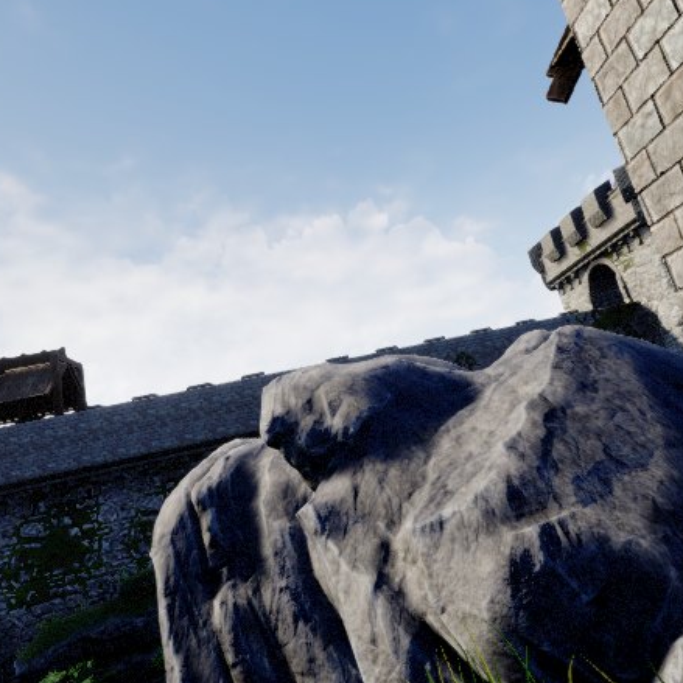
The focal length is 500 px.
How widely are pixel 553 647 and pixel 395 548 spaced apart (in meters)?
0.97

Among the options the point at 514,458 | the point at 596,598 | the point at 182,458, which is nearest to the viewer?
the point at 596,598

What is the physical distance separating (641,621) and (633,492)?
2.30 feet

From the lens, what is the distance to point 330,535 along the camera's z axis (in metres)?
3.15

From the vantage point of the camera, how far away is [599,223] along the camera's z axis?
1098 inches

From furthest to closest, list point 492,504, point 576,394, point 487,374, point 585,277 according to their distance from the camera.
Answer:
point 585,277 → point 487,374 → point 576,394 → point 492,504

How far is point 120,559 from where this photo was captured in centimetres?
2239

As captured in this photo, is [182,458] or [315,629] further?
[182,458]

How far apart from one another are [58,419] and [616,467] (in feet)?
82.6

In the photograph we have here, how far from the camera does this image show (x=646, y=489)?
2.66 meters

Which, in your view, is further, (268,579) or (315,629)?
(268,579)

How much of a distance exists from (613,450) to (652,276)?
27.4 metres

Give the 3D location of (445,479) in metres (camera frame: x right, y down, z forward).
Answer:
(0.63, 0.84, 3.02)

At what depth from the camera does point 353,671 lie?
12.0 ft

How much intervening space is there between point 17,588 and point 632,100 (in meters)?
27.4

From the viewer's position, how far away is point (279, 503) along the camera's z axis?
4.79 metres

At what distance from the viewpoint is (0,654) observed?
69.5ft

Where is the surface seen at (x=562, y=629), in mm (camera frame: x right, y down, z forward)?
(961, 1251, 2160)

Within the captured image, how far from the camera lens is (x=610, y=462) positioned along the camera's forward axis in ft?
9.34

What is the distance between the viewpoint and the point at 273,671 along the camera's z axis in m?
3.90

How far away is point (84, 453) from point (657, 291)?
96.1 feet

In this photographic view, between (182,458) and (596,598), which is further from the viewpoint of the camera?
(182,458)

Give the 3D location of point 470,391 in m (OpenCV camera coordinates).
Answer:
(1.18, 0.46, 4.51)
